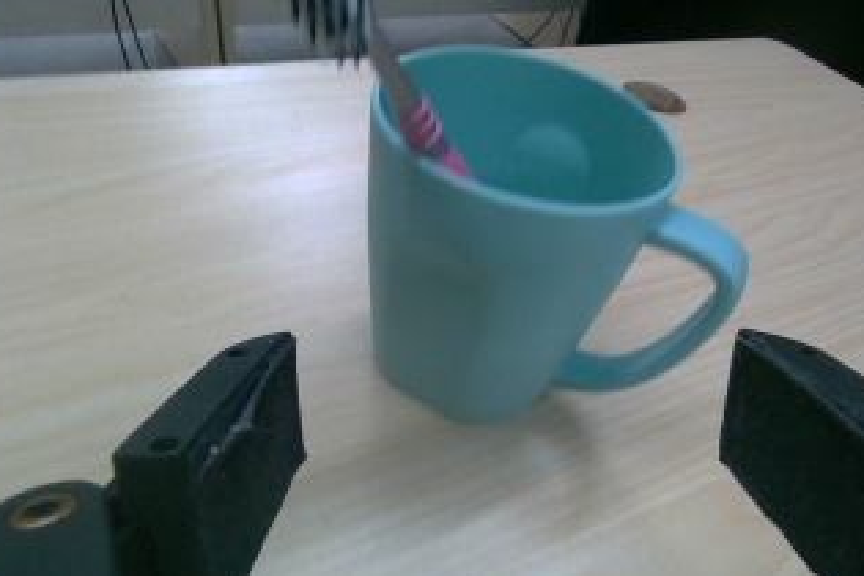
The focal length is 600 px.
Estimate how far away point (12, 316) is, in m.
0.208
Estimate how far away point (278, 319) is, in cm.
22.9
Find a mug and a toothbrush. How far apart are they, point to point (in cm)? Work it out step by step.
Mug: at (519, 234), depth: about 14.4 cm
Toothbrush: at (404, 94), depth: about 13.0 cm
Difference in the image plane: about 3.9 cm
Depth difference = 14.4 - 13.0 = 1.4 cm
Total distance = sqrt(difference in the image plane^2 + depth difference^2) = sqrt(3.9^2 + 1.4^2) = 4.1 cm
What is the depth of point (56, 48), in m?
1.295
